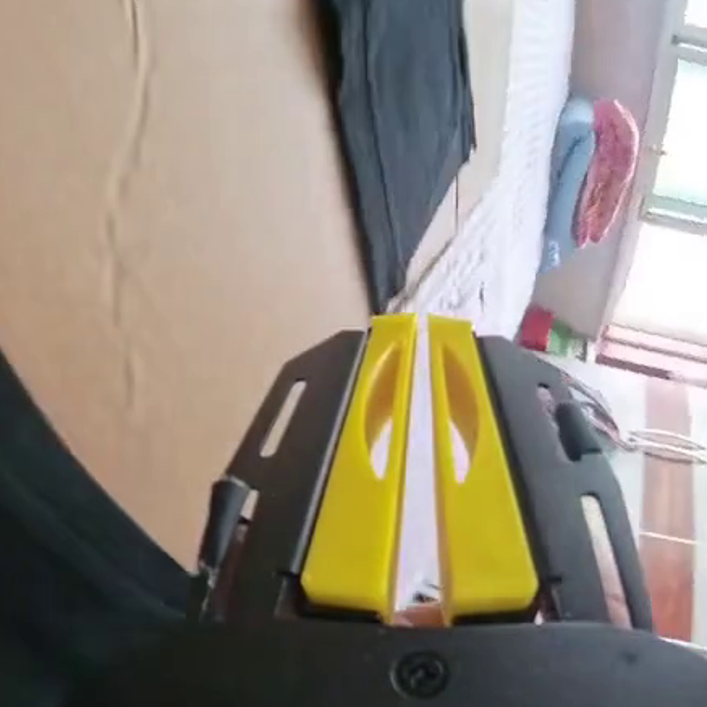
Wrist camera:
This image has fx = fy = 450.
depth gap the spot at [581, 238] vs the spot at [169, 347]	152.6 centimeters
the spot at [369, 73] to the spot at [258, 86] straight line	12.0 centimeters
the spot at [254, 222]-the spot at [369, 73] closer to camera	the spot at [254, 222]
